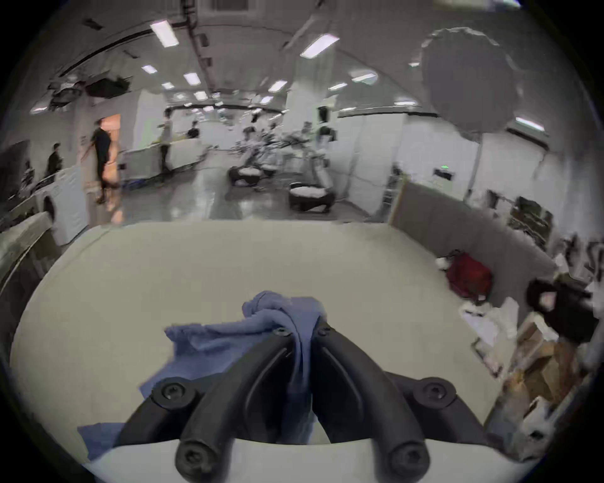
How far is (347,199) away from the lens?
11.368 ft

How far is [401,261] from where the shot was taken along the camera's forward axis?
0.759 m

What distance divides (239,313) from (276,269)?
212 mm

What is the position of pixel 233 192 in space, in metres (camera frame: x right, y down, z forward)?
(-1.300, -0.944, 3.139)

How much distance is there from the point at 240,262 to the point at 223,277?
0.093 meters

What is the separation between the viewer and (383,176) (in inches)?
100.20

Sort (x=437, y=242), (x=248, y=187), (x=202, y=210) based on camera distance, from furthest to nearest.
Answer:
1. (x=248, y=187)
2. (x=202, y=210)
3. (x=437, y=242)

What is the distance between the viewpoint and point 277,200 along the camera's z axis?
3.001m

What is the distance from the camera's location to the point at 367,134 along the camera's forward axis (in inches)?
108.35

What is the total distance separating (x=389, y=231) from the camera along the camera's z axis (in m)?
1.102

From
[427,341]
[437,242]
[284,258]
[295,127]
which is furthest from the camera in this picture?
[295,127]

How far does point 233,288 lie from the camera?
467 mm

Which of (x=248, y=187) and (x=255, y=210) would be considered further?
(x=248, y=187)

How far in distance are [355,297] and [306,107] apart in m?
6.164

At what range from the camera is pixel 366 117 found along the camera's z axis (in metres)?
2.688

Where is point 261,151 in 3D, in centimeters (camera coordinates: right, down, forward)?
(-111.1, -248.4, 442.8)

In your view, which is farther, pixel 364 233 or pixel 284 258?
pixel 364 233

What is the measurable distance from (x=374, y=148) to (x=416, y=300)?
293.0cm

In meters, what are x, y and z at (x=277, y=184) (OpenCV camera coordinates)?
(-0.604, -1.391, 4.131)

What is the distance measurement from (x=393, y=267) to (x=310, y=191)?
1953 mm

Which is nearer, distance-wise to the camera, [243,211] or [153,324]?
[153,324]

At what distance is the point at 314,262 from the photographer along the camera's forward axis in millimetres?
652

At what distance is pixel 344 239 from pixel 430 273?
462 millimetres
